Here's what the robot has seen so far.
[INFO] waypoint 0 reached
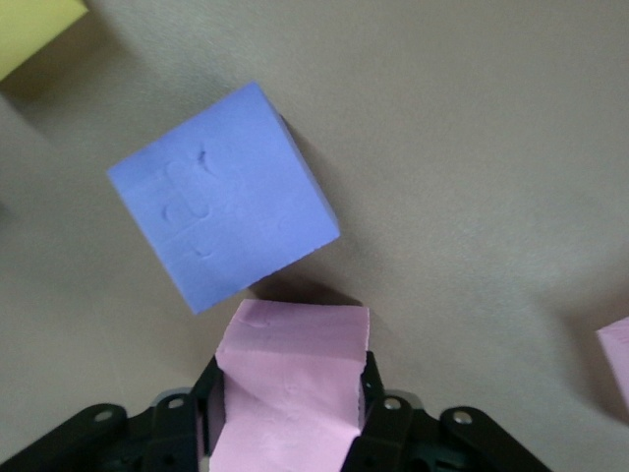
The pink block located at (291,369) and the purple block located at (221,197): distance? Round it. 7 cm
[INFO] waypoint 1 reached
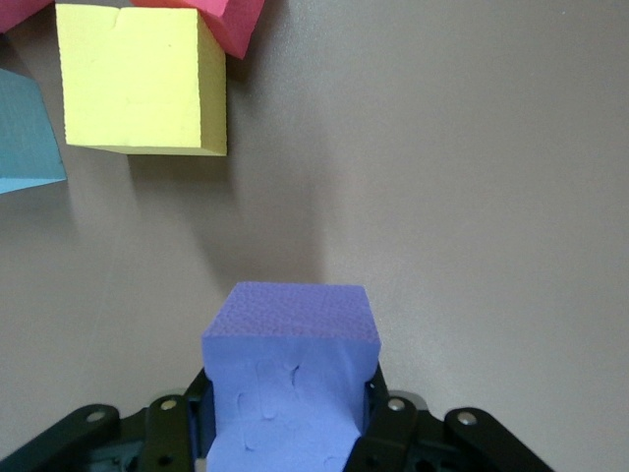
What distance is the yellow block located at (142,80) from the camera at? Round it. 17 cm
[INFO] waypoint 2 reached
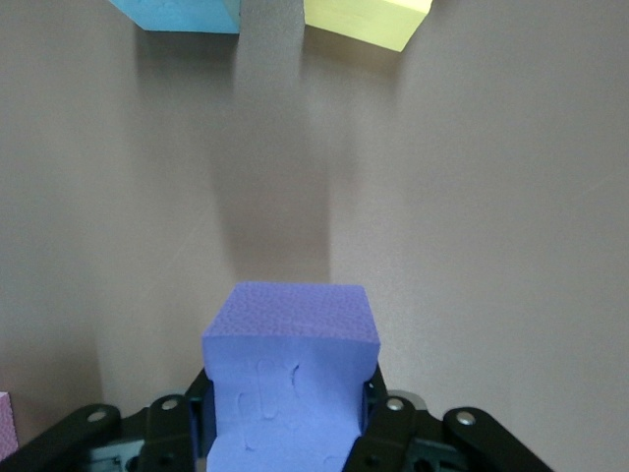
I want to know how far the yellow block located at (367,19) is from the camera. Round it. 20 cm
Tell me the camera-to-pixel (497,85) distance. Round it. 24 cm
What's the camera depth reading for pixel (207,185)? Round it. 25 cm
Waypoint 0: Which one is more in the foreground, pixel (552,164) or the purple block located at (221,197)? the purple block located at (221,197)
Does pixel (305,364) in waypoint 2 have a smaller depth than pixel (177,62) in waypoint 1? yes
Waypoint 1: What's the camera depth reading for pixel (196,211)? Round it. 24 cm
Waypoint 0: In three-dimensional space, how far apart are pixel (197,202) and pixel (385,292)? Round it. 11 cm
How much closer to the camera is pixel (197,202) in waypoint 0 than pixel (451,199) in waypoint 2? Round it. 12 cm
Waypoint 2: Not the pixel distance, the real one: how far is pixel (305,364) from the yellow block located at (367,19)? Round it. 18 cm
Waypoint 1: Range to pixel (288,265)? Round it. 25 cm
